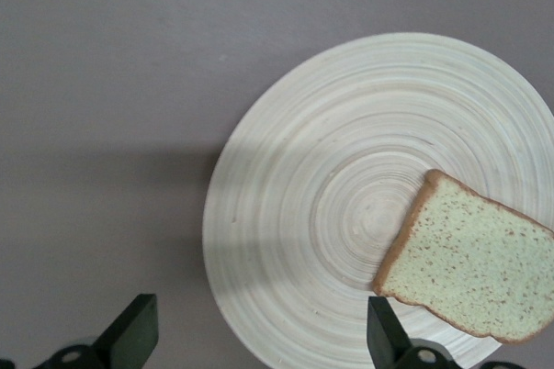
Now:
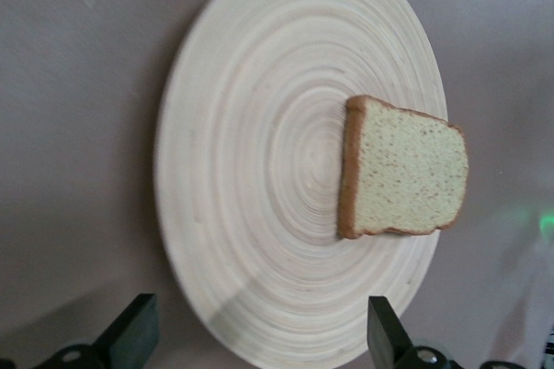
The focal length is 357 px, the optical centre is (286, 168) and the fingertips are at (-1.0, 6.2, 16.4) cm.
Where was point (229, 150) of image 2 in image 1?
[280, 181]
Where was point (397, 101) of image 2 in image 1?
[498, 188]
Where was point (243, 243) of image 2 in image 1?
[270, 251]
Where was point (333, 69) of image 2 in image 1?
[419, 139]
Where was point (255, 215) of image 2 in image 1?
[289, 235]
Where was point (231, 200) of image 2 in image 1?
[271, 217]
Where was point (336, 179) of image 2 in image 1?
[389, 237]
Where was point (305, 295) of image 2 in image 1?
[313, 316]
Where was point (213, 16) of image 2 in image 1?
[284, 85]
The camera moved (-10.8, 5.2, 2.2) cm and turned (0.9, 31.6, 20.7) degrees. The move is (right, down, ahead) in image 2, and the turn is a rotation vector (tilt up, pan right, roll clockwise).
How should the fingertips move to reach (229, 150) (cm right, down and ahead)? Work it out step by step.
Match in image 1: (280, 181)
Lens distortion: small
Without the rotation = (280, 181) rotated by (-0.9, -31.6, -20.7) degrees = (71, 231)
Shift in x = 71 - 229 = -158 px
Pixels from centre = 71 - 286 = -215 px
Depth = (focal length × move right - pixels from centre × move ahead) / shift = (357 × (-10.8) - (-215) × 2.2) / (-158) = (-3855.6 - (-473)) / (-158) = -3382.6 / (-158) = 21.4 cm
Right of the camera = (x - centre x) × depth / focal length = (229 - 286) × 21.4 / 357 = -3.4 cm
Down from the camera = (y - centre y) × depth / focal length = (150 - 168) × 21.4 / 357 = -1.1 cm
From the fingertips = (right, down, depth) - fingertips = (-3.4, -1.1, 21.4) - (-1.0, 6.2, 16.4) = (-2.4, -7.3, 5.0) cm
Between the fingers? no
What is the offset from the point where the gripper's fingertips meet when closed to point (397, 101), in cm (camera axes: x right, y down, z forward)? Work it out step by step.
Match in image 1: (498, 188)
Lens distortion: small
Without the rotation = (498, 188) rotated by (-0.9, -31.6, -20.7) degrees = (279, 158)
Shift in x = 279 - 397 = -118 px
Pixels from centre = 279 - 286 = -7 px
Depth = (focal length × move right - pixels from centre × move ahead) / shift = (357 × (-10.8) - (-7) × 2.2) / (-118) = (-3855.6 - (-15.4)) / (-118) = -3840.2 / (-118) = 32.5 cm
Right of the camera = (x - centre x) × depth / focal length = (397 - 286) × 32.5 / 357 = 10.1 cm
Down from the camera = (y - centre y) × depth / focal length = (101 - 168) × 32.5 / 357 = -6.1 cm
From the fingertips = (right, down, depth) - fingertips = (10.1, -6.1, 32.5) - (-1.0, 6.2, 16.4) = (11.1, -12.3, 16.1) cm
Between the fingers? no
